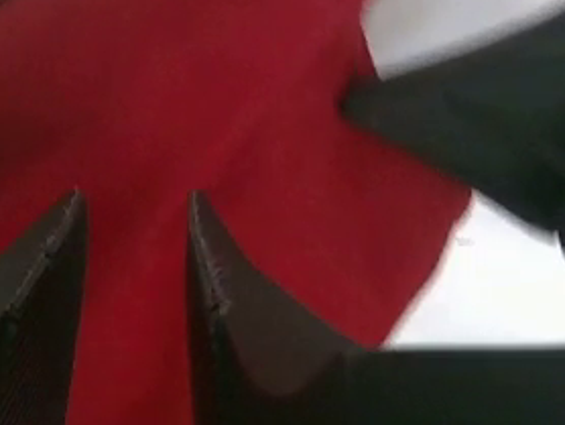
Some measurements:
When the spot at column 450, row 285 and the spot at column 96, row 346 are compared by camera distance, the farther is the spot at column 450, row 285.
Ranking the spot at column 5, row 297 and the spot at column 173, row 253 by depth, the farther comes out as the spot at column 173, row 253.
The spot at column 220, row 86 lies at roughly 20 centimetres from the camera.
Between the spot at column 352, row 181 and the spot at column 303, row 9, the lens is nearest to the spot at column 303, row 9.
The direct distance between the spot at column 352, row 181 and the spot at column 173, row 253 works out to 9 centimetres.
